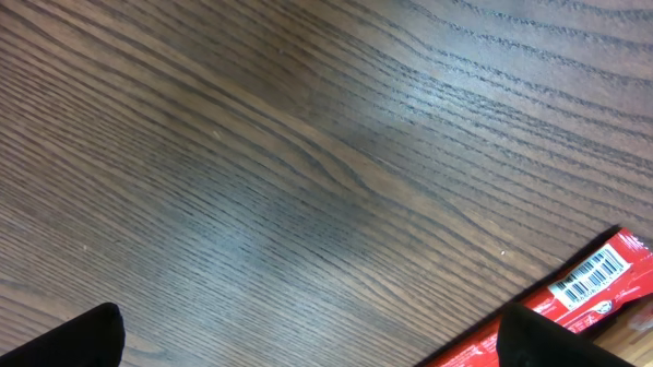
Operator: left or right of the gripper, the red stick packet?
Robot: right
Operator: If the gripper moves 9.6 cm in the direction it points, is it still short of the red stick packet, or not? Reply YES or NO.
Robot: NO
